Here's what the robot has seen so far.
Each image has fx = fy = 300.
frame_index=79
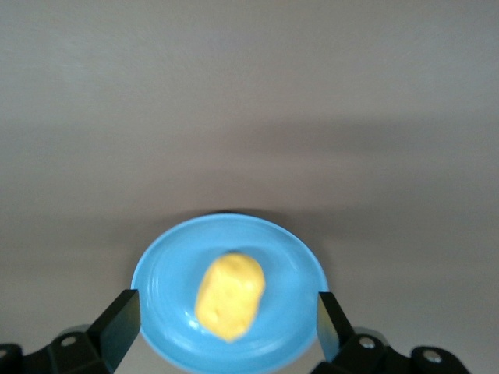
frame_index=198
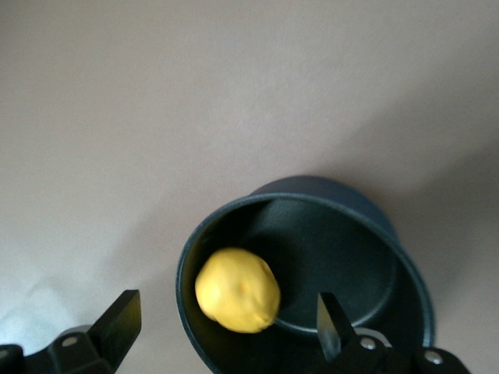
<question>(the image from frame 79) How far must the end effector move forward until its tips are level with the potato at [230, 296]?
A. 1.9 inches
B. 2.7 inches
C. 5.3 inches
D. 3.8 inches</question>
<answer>D. 3.8 inches</answer>
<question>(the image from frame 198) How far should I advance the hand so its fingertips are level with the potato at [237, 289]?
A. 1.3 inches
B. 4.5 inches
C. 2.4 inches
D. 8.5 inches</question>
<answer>C. 2.4 inches</answer>
